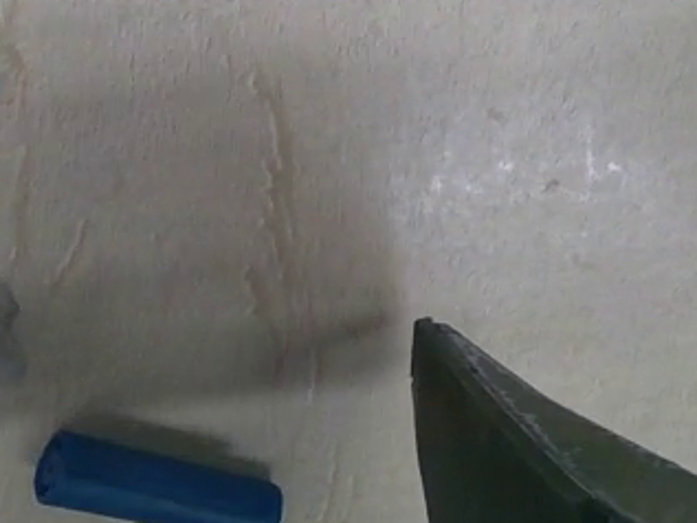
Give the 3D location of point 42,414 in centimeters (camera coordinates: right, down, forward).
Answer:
(-5.3, 2.6, 15.9)

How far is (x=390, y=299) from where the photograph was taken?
163 mm

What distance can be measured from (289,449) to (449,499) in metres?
0.052

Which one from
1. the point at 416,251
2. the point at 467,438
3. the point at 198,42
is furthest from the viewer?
the point at 416,251

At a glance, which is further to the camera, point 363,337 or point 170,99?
point 363,337

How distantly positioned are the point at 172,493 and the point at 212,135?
0.063 meters

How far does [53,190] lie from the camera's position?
5.66 inches

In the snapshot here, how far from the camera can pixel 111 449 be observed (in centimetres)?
16.2

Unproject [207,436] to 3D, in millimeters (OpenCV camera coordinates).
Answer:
(-25, 31, 167)

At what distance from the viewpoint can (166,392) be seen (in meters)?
0.162

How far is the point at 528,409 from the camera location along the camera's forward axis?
11.0 centimetres

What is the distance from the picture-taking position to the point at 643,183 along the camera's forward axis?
0.162 metres

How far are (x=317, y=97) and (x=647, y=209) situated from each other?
0.060 m

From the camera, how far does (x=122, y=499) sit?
0.160m

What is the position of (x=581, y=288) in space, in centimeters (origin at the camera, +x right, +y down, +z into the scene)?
(3.9, 0.4, 16.9)

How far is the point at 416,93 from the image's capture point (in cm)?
14.8

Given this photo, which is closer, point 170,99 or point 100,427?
point 170,99

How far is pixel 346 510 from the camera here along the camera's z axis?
179 mm

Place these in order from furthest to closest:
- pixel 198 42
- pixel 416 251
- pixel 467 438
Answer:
pixel 416 251, pixel 198 42, pixel 467 438

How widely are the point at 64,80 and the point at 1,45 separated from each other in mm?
11

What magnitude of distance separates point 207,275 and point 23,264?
3.0cm

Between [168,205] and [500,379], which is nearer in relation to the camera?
[500,379]
